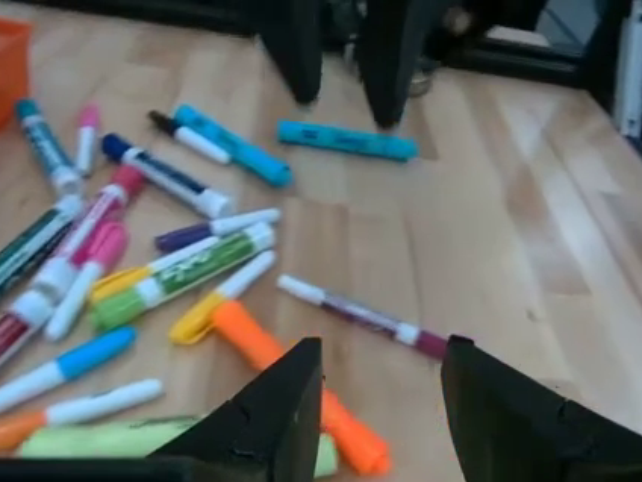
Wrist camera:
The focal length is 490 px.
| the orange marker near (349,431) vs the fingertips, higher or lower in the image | lower |
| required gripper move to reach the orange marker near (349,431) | 1 centimetre left, then 9 centimetres down, then 10 centimetres forward |
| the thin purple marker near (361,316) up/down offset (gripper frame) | 7 centimetres down |
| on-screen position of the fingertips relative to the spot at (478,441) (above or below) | above |
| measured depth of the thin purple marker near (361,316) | 29 centimetres |
